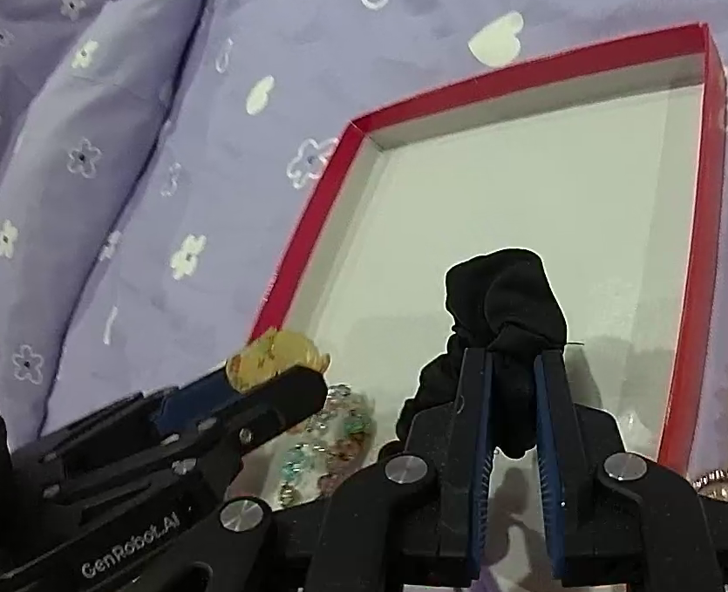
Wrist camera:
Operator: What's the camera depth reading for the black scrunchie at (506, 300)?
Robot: 13.2 cm
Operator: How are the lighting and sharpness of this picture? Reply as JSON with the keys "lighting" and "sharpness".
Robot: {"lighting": "dim", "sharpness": "somewhat soft"}
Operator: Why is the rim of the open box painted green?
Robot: It isn't green; the rim is red.
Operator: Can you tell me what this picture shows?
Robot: Two black robotic grippers work over a shallow red-rimmed box on purple patterned fabric, one holding a bunched black cloth item and the other a yellowish object, with colourful beads nearby.
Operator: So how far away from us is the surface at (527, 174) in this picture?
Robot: 21.8 cm
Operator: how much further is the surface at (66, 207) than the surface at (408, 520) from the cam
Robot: 48.8 cm
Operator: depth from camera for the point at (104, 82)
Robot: 56.9 cm
